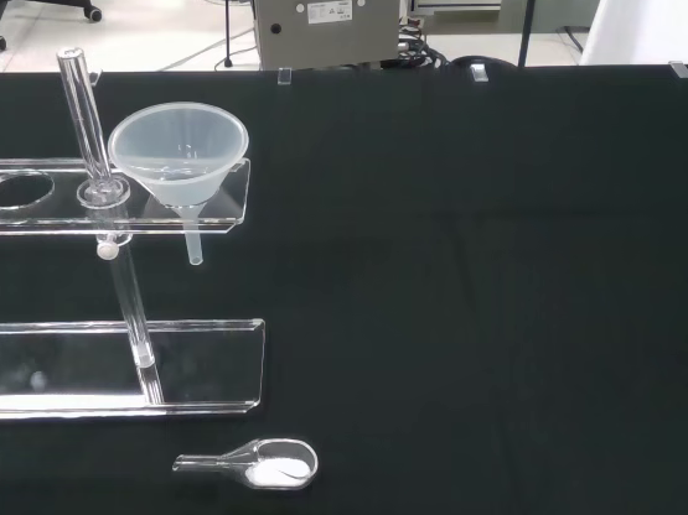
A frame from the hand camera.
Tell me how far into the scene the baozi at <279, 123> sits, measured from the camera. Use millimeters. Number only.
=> baozi not visible
Tell me if the funnel at <179, 155> is beyond 1000 millimeters from the camera.
=> nope
Of point <86, 285> and point <388, 22>, which lies nearer to the camera?
=> point <86, 285>
